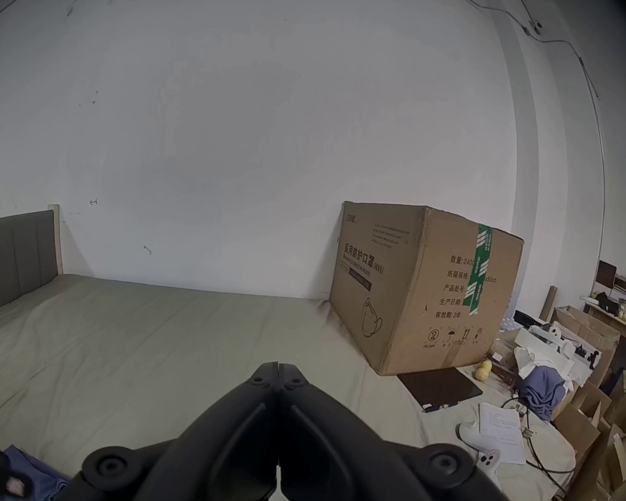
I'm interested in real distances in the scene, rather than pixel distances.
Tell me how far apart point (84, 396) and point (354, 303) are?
914mm

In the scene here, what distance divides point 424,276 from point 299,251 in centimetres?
66.0

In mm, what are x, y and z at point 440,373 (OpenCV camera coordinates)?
(444, 397, 679)

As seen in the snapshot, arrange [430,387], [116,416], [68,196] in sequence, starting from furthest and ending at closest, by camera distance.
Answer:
[68,196] → [430,387] → [116,416]

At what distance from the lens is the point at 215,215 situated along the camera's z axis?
1025 mm

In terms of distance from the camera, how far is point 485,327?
720 millimetres

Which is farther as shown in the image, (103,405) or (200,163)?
(200,163)

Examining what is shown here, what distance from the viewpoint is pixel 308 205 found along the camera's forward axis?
3.672 ft

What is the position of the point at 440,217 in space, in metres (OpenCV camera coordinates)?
(0.338, -0.088, 0.583)

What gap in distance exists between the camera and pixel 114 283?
0.88 m

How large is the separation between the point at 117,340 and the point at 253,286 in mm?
681

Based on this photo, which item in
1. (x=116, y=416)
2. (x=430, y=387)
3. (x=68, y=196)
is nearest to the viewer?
(x=116, y=416)

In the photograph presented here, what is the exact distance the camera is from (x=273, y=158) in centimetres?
103.8

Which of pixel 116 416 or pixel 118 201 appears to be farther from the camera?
pixel 118 201

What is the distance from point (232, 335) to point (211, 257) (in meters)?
0.47

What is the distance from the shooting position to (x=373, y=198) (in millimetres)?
1183

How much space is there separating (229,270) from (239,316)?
11.71 inches

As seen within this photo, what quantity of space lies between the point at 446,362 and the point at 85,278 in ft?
5.37

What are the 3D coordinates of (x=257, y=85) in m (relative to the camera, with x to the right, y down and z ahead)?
(-0.228, -0.779, 0.949)

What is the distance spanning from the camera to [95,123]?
76.2 cm

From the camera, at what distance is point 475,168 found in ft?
4.21

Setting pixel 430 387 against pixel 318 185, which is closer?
pixel 430 387

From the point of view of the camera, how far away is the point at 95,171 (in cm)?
81.8
